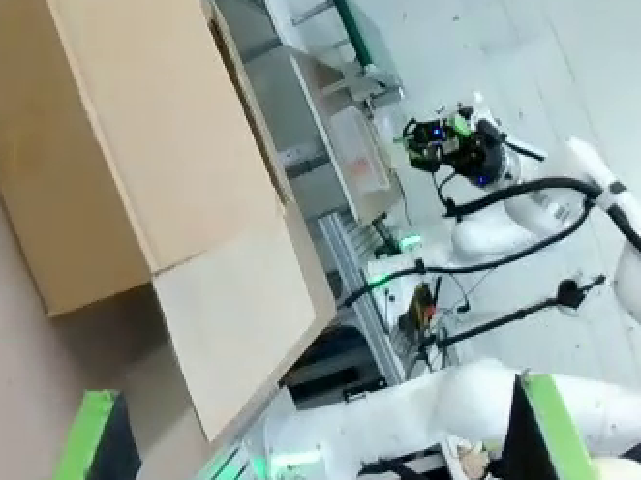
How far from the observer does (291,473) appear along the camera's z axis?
1.055 meters

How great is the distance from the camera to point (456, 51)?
336.5 cm

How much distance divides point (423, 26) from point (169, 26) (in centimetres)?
292.2

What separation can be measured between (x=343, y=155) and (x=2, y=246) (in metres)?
1.807

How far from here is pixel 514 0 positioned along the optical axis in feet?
10.727

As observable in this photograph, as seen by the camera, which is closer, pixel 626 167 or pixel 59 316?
pixel 59 316

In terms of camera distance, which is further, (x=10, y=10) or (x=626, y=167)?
(x=626, y=167)

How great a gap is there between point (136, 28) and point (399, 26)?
299.4cm

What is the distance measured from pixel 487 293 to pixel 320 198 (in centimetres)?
146.9

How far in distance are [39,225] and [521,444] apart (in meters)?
0.442

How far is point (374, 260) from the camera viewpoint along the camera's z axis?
2177mm

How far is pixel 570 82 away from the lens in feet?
10.840

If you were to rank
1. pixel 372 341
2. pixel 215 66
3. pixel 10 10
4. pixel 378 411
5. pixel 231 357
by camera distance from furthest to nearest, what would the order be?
pixel 372 341
pixel 378 411
pixel 215 66
pixel 231 357
pixel 10 10

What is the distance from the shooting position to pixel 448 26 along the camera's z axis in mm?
3345

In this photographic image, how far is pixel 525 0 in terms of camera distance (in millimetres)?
3260

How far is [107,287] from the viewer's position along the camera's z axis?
48.8cm

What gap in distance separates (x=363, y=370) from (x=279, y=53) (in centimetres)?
106.0

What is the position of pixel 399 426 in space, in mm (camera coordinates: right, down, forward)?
(122, 283, 1038)

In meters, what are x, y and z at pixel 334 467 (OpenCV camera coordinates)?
(0.024, 0.354, 1.058)

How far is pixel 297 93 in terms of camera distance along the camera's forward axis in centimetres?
221.5

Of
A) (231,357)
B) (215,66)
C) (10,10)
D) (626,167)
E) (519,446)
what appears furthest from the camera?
(626,167)

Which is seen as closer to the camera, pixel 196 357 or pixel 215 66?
pixel 196 357

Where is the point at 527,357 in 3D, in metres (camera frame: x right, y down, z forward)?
(1.028, 0.588, 3.367)
